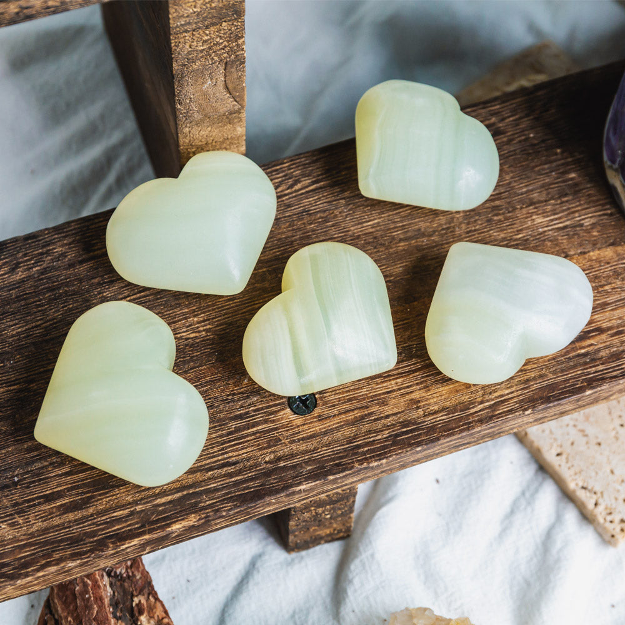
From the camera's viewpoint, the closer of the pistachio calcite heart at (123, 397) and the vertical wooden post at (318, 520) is the pistachio calcite heart.
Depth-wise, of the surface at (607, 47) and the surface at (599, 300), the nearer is the surface at (599, 300).
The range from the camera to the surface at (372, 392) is 36.5 cm.
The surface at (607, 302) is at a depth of 38.2 cm.
